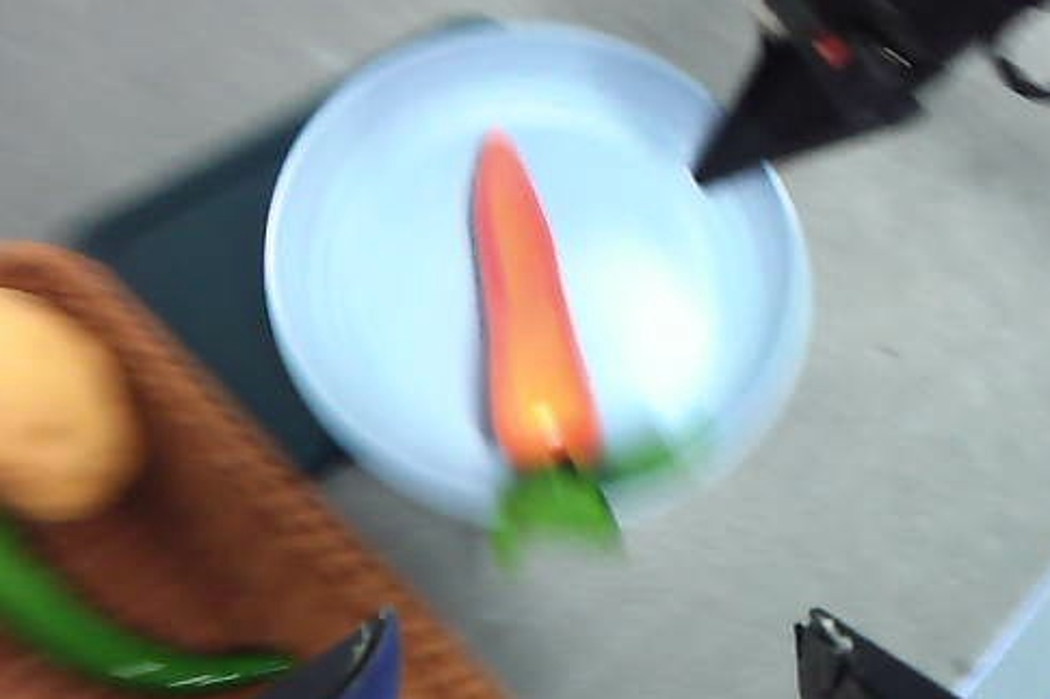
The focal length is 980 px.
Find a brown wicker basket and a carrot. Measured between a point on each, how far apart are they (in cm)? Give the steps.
Brown wicker basket: at (224, 552), depth ~ 37.9 cm
Carrot: at (540, 364), depth ~ 37.3 cm
Difference in the image plane ~ 14.2 cm
Depth difference = 37.9 - 37.3 = 0.6 cm
Distance = sqrt(difference in the image plane**2 + depth difference**2) = sqrt(14.2**2 + 0.6**2) = 14.2 cm
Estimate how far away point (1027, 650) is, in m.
0.441
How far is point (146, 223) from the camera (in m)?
0.460
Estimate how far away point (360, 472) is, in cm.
41.5
